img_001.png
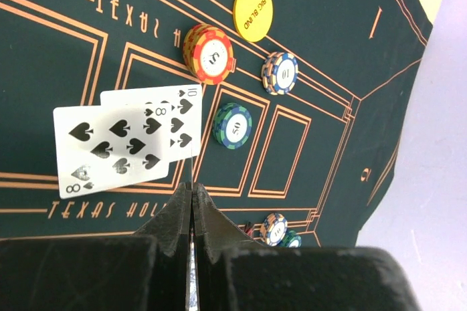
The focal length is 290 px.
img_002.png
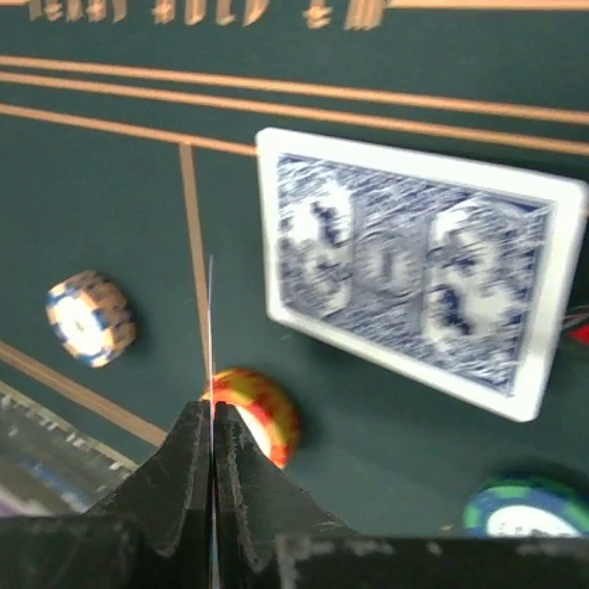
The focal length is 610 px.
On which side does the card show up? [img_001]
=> left
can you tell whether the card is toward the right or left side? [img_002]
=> right
